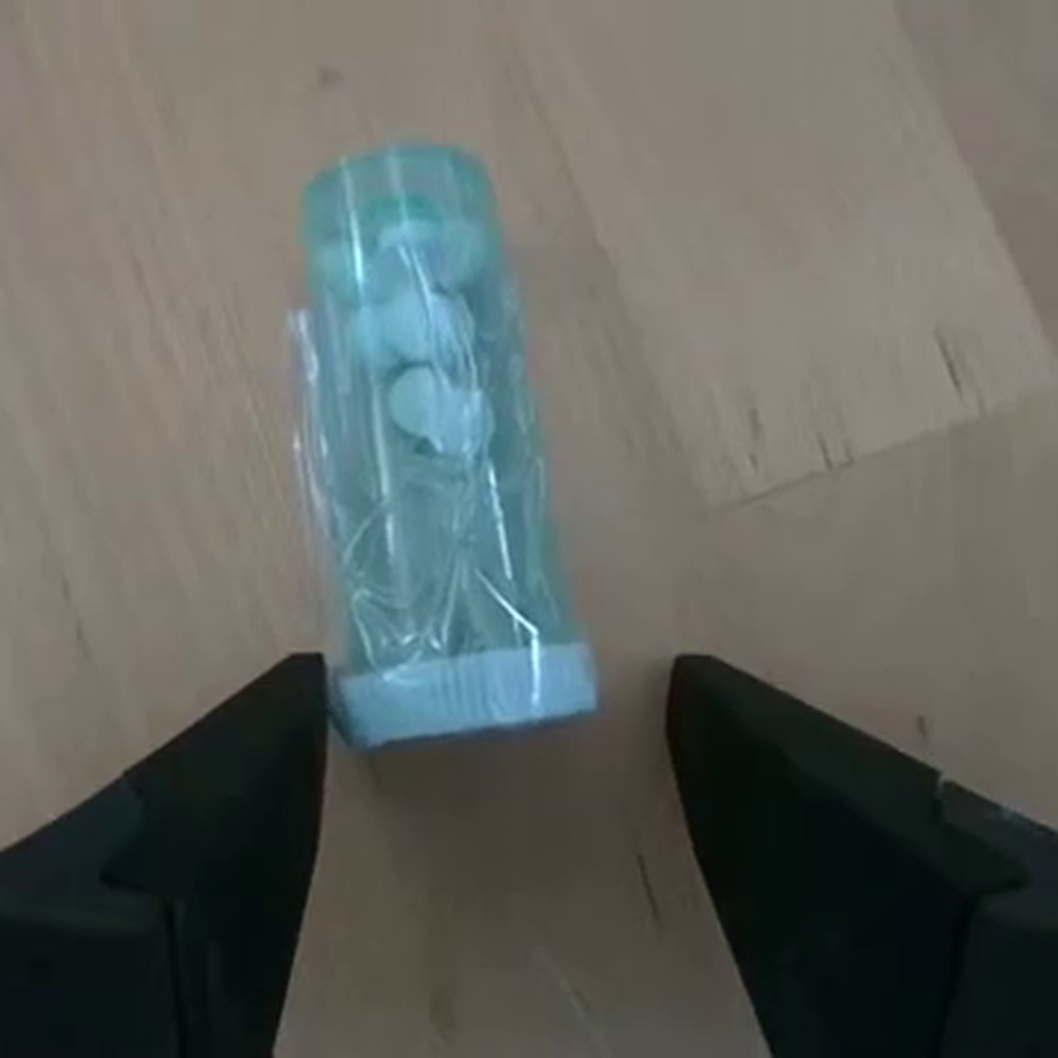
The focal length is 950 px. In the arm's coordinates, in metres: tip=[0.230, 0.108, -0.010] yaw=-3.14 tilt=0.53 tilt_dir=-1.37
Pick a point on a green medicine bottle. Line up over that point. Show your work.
Green medicine bottle: at (427, 442)
Going straight down, the gripper lands at: (524, 687)
Gap right in the picture ≈ -0.010 m
Gap up in the picture ≈ 0.026 m
Picture right, in the arm's axes = (cos(yaw), sin(yaw)) = (cos(-3.14), sin(-3.14)) = (-1.000, -0.002)
Picture up, in the arm's axes = (-sin(yaw), cos(yaw)) = (0.002, -1.000)
Move = gap right × picture right + gap up × picture up = -0.010 × (-1.000, -0.002) + 0.026 × (0.002, -1.000) = (0.010, -0.026) m
Goal = tip + move = (0.230, 0.108) + (0.010, -0.026) = (0.240, 0.082) m
Distance to move = √(0.010² + (-0.026)²) = 0.028 m
Lined up before moving (within 0.02 m)? 0.028 ≥ 0.02, so no
